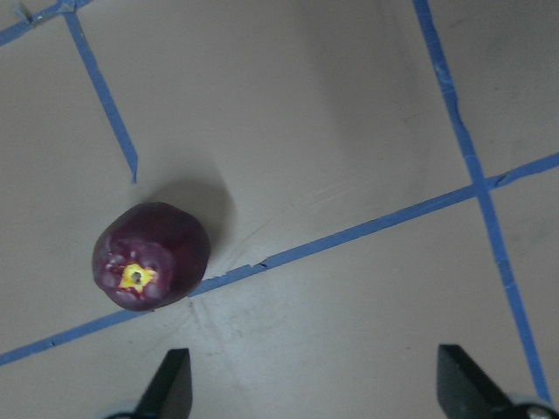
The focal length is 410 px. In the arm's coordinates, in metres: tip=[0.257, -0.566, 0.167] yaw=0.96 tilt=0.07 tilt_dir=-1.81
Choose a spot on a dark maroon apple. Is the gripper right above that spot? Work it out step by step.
Dark maroon apple: at (152, 253)
Where the gripper would land: (309, 253)
Gap right in the image ≈ -0.099 m
Gap up in the image ≈ 0.019 m
Image right, in the arm's axes = (cos(yaw), sin(yaw)) = (cos(0.96), sin(0.96)) = (0.574, 0.819)
Image up, in the arm's axes = (-sin(yaw), cos(yaw)) = (-0.819, 0.574)
Move = gap right × image right + gap up × image up = -0.099 × (0.574, 0.819) + 0.019 × (-0.819, 0.574) = (-0.072, -0.070) m
Target = tip + move = (0.257, -0.566) + (-0.072, -0.070) = (0.185, -0.636) m
Length of the move = √((-0.072)² + (-0.070)²) = 0.100 m
Lined up (within 0.02 m)? 0.100 ≥ 0.02, so no
